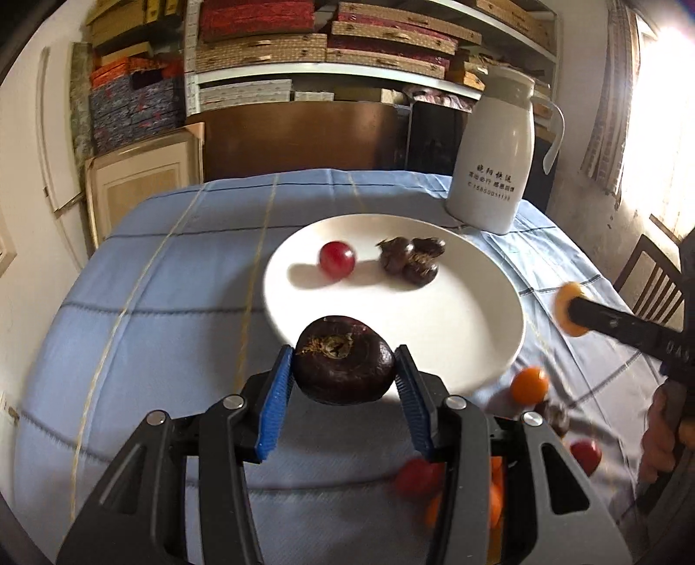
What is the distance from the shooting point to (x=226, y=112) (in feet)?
2.77

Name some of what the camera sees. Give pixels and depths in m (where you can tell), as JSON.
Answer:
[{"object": "blue checked tablecloth", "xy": [165, 278], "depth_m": 0.274}, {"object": "white plate", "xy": [456, 320], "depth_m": 0.250}, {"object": "red fruit", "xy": [336, 259], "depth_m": 0.264}, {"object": "dark purple round fruit", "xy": [343, 365], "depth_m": 0.108}, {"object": "white thermos jug", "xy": [495, 152], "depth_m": 0.337}, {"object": "wooden chair", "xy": [651, 278]}]

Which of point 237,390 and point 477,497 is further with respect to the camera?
point 237,390

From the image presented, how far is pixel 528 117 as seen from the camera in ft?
0.97

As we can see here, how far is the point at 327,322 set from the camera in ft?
0.40

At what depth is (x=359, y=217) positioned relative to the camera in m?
0.34

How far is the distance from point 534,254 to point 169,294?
0.55 m

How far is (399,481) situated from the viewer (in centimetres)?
13.0

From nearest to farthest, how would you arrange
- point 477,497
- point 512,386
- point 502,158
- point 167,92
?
point 477,497 → point 512,386 → point 502,158 → point 167,92

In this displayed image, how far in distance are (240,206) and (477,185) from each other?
401 mm

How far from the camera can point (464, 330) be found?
0.787 ft

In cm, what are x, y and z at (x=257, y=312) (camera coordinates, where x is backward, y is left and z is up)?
(-25.0, 8.4, -2.5)

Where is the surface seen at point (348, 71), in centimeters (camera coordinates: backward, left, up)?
(-83.1, -1.7, 87.5)

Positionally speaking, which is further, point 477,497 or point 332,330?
point 332,330

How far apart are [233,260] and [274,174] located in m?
0.31

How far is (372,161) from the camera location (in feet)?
3.57

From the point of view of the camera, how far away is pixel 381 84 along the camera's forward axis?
37.37 inches

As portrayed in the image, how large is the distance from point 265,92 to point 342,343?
3.803 feet
